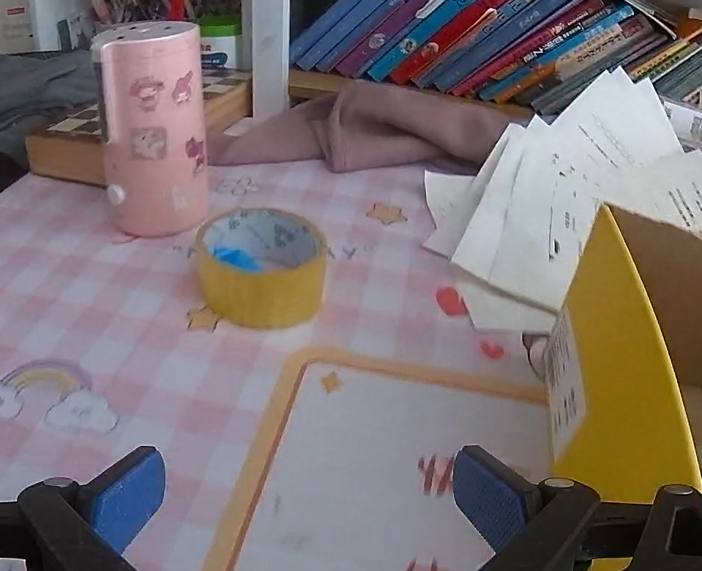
Say the depth of the pink cylinder at pixel 155,129.
A: 37.4 centimetres B: 76.1 centimetres
-> A
Find which of the point at 250,190 and the yellow cardboard box at pixel 627,349 lies farther from the camera.
A: the point at 250,190 B: the yellow cardboard box at pixel 627,349
-> A
How far from the camera would you say the point at 208,12 is?
A: 74.3 centimetres B: 45.1 centimetres
-> A
What's the range from the camera to the point at 494,97?
A: 23.7 centimetres B: 39.8 centimetres C: 111.8 centimetres D: 66.7 centimetres
-> D
dist the pink cylinder at pixel 155,129 to the yellow cardboard box at pixel 627,349?
A: 33.8 centimetres B: 56.6 centimetres
-> A
Camera-to-point at 355,154 range?
A: 114.4 centimetres B: 54.6 centimetres C: 239.6 centimetres
-> B
